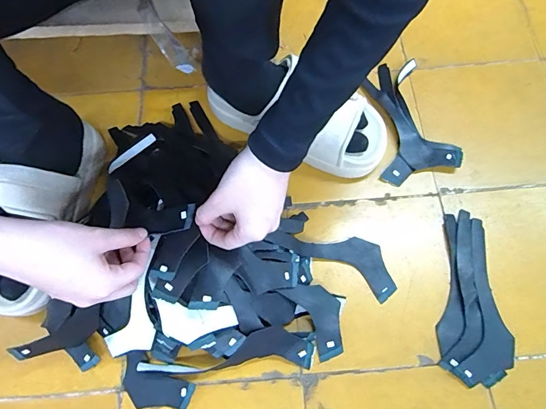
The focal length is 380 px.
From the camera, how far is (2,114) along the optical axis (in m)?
0.310

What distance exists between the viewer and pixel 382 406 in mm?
401

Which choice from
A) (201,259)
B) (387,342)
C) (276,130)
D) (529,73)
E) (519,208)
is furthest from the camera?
(529,73)

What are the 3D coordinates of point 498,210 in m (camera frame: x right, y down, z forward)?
(0.287, 0.008, 0.478)

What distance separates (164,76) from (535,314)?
1.891 ft

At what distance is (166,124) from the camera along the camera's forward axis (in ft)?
1.734

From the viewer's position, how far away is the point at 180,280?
38.2 cm

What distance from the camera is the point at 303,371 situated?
0.416 metres

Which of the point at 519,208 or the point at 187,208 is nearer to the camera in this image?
the point at 187,208

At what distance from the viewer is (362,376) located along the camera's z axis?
0.412 metres

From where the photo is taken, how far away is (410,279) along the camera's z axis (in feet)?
1.467

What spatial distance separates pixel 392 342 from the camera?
1.385 feet

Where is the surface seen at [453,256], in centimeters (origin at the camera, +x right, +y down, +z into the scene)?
(21.7, 6.3, 45.3)

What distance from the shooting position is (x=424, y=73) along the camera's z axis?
0.547 metres

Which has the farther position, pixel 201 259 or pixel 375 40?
pixel 201 259

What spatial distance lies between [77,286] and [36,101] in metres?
0.187

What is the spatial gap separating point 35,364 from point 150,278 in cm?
17.7

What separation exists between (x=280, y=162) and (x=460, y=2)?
0.503 metres

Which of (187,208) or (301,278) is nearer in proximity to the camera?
(187,208)

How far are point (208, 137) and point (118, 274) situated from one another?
9.36 inches

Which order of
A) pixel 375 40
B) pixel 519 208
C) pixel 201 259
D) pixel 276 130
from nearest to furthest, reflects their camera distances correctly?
pixel 375 40 → pixel 276 130 → pixel 201 259 → pixel 519 208

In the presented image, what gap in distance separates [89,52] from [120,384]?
483 millimetres

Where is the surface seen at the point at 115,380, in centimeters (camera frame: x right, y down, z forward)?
(-17.5, 19.6, 41.9)
